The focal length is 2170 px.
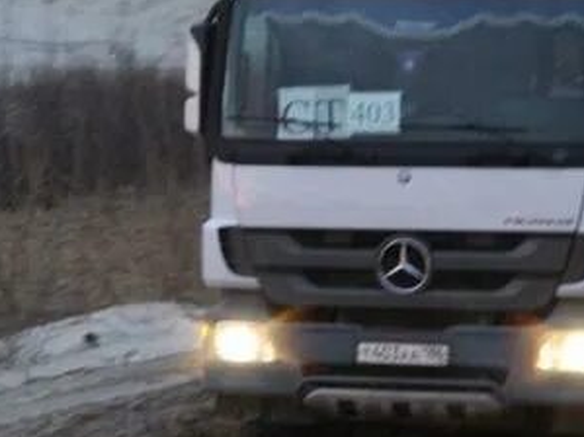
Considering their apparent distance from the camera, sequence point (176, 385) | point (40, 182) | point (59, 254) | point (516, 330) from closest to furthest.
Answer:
point (516, 330), point (176, 385), point (59, 254), point (40, 182)

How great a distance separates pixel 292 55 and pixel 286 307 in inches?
51.2

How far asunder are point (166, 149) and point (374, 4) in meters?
23.5

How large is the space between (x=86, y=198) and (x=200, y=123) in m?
22.2

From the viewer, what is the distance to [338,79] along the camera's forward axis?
36.4 ft

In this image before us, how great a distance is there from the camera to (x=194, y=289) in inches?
845

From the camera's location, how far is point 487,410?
35.7 feet

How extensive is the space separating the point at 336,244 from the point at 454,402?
0.99 m

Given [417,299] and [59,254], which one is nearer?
[417,299]

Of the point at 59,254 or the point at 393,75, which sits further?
the point at 59,254

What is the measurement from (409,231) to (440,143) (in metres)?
0.46

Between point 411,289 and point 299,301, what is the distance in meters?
0.60

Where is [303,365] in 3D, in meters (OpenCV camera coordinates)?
(0.06, 0.75, 11.07)

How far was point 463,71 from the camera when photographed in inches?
433

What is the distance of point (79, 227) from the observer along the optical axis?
2840 cm

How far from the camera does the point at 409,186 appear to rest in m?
10.8

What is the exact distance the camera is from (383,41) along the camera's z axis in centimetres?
1112

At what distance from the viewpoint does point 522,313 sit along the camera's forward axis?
35.5 feet

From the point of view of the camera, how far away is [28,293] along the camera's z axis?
22059 millimetres

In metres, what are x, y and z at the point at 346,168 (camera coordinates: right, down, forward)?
(0.27, -0.25, 10.94)

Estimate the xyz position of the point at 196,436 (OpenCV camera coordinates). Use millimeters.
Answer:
(-549, 1248, 12447)

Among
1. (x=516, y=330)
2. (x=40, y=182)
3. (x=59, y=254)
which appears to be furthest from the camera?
(x=40, y=182)

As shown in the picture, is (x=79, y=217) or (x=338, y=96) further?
(x=79, y=217)
